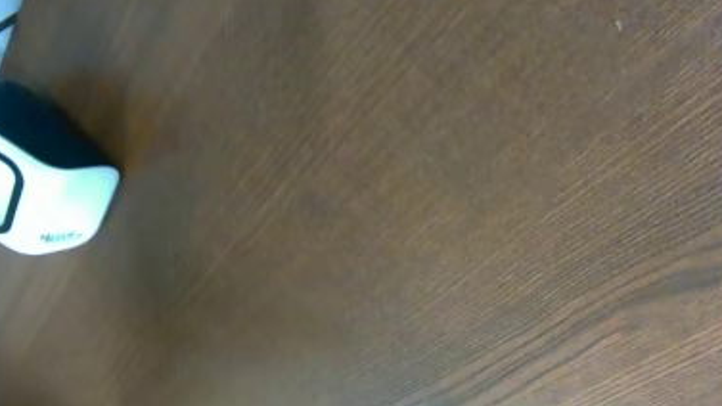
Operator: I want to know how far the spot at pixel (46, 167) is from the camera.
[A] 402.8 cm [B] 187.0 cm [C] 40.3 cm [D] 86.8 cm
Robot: C
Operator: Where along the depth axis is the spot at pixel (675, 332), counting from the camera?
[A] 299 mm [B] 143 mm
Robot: A
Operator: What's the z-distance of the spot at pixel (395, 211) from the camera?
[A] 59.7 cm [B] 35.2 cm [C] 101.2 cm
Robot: B
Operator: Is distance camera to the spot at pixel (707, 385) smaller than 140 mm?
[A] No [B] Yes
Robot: A
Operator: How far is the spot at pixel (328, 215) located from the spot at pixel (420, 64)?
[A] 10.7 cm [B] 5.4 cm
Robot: A
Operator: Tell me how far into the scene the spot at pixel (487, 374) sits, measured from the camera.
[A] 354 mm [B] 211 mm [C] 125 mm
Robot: A
